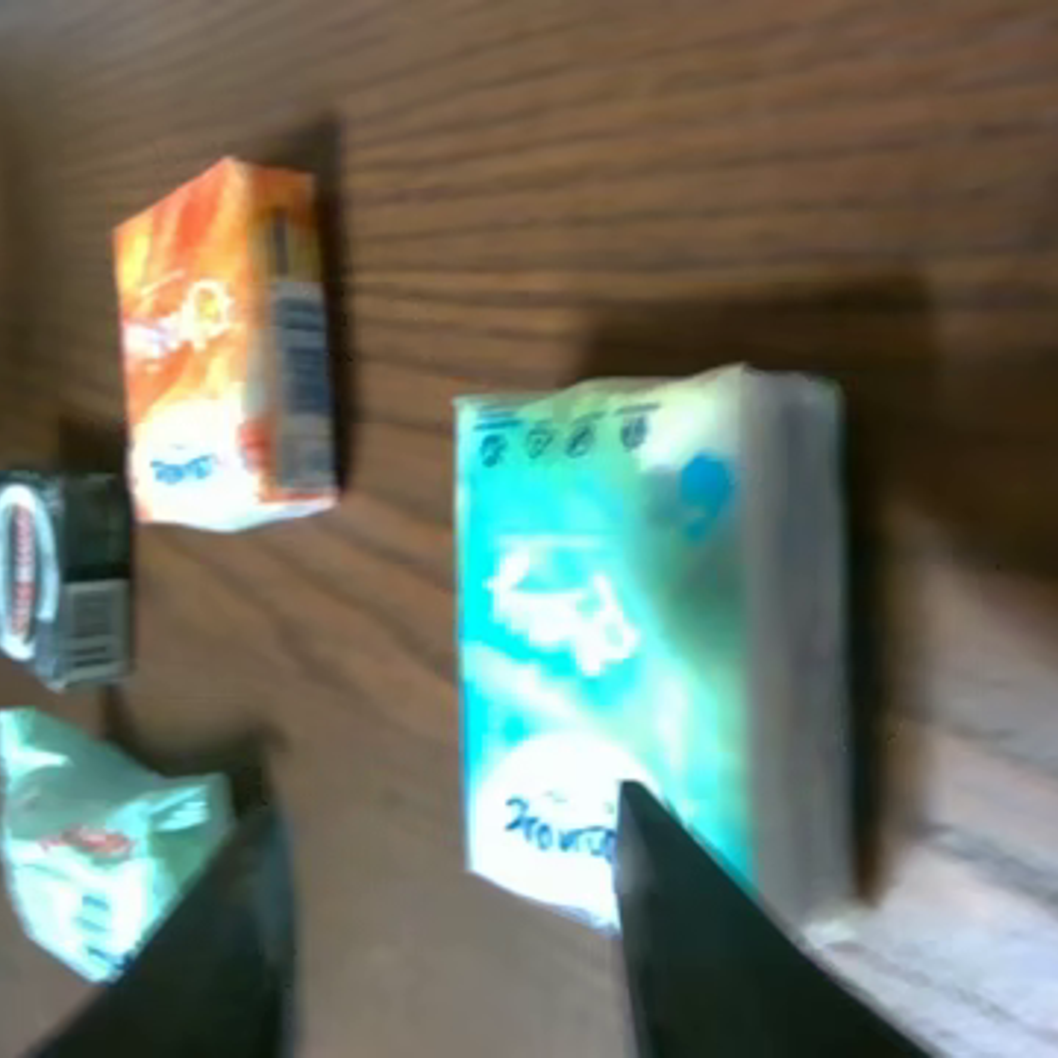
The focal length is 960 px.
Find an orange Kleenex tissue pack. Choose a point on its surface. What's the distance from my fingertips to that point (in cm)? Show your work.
Where the fingertips would meet: pixel (424, 875), depth ≈ 9.5 cm
Orange Kleenex tissue pack: pixel (216, 254), depth ≈ 19.7 cm
Forward = object depth - fingertip depth = 19.7 - 9.5 = 10.2 cm
Right of the fingertips ≈ -4.3 cm
Down from the fingertips ≈ -9.1 cm
Total distance = √(forward² + right² + down²) = √(10.2² + (-4.3)² + (-9.1)²) = 14.3 cm
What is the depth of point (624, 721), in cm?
12.0
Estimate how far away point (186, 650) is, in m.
0.271
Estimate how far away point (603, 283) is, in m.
0.156
